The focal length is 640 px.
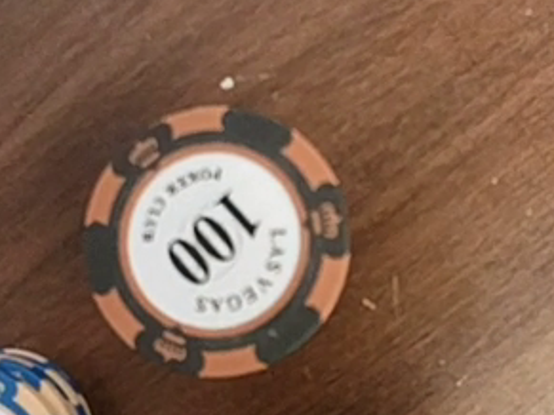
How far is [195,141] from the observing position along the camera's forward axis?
9.5 cm

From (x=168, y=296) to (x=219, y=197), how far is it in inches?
0.64

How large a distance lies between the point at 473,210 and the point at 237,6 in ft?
0.23

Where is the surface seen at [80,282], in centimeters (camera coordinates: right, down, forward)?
(-4.3, 1.6, 13.5)

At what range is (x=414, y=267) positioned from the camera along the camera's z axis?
0.13 metres

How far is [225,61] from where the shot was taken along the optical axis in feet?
0.46

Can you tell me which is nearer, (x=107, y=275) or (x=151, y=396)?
(x=107, y=275)

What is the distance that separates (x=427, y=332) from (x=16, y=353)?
89 mm

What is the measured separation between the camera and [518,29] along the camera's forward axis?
134 mm

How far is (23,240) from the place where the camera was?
13.8 cm

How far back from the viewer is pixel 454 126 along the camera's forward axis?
0.13 meters

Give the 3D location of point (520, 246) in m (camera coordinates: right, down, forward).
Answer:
(0.051, 0.008, 0.128)

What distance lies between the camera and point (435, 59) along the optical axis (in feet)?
0.44

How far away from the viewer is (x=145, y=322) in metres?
0.09

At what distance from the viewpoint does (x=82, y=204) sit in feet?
0.45

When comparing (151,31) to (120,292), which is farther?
(151,31)

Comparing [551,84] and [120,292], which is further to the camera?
[551,84]

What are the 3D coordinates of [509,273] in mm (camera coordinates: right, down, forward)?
(49, 13, 128)

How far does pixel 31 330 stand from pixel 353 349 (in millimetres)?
71

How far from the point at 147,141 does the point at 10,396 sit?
61mm

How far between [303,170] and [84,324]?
6.9 centimetres
